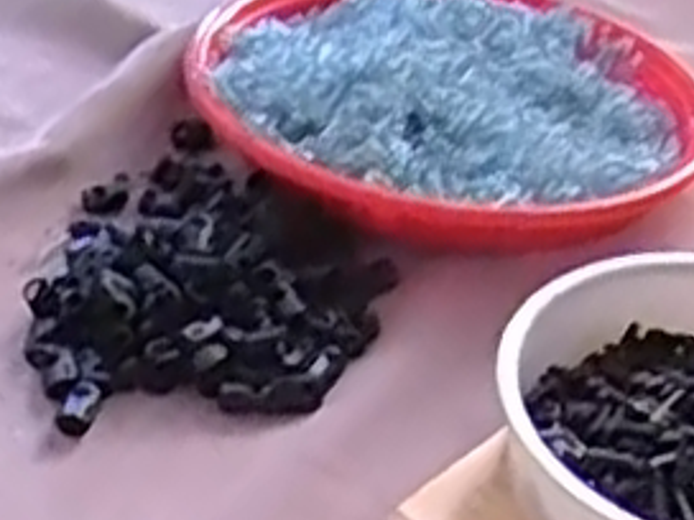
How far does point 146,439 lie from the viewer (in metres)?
0.557

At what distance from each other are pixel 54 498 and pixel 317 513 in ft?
0.301

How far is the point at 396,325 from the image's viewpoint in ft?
2.020

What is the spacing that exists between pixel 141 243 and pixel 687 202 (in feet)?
0.884

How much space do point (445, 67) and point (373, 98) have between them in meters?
0.054

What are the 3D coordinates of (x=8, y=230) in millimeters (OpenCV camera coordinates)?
(-147, -13, 657)

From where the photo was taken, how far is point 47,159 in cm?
67.9

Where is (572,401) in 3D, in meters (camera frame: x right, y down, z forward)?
(0.083, 0.052, 0.556)

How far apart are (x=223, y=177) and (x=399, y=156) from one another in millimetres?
89

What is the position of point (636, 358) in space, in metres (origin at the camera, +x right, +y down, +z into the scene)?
(0.111, 0.038, 0.576)

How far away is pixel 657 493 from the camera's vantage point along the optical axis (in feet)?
1.670

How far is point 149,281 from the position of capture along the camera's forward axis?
597mm

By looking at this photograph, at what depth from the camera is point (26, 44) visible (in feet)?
2.598

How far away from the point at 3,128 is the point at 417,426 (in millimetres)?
281

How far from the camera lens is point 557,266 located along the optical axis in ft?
2.093

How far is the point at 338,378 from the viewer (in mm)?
585

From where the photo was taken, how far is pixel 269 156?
65.1 cm
